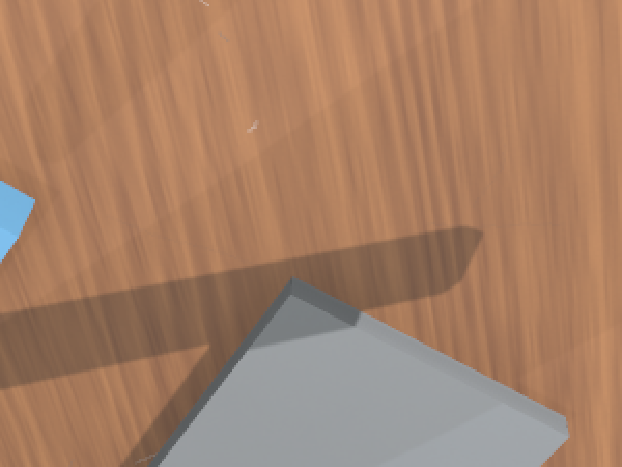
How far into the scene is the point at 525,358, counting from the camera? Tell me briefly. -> The estimated depth of the point at 525,358 from the camera is 7.0 inches.
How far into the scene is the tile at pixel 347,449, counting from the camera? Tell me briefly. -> Relative to the camera, the tile at pixel 347,449 sits at a depth of 7.3 inches.
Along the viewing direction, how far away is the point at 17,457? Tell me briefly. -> From where the picture was taken, the point at 17,457 is about 7.7 inches away.
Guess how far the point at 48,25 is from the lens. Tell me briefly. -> The distance from the camera to the point at 48,25 is 5.9 inches.
